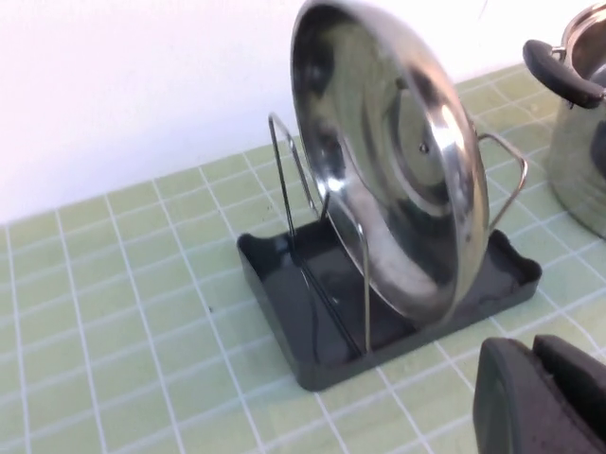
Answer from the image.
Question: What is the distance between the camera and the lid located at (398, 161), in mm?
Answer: around 411 millimetres

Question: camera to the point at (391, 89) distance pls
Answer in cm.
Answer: around 37.9 centimetres

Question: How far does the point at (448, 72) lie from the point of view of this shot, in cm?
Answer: around 68.4 centimetres

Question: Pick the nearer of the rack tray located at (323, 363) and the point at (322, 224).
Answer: the rack tray located at (323, 363)

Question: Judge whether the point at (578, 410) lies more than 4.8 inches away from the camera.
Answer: no

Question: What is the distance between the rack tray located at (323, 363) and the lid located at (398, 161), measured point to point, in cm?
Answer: around 16.1 centimetres

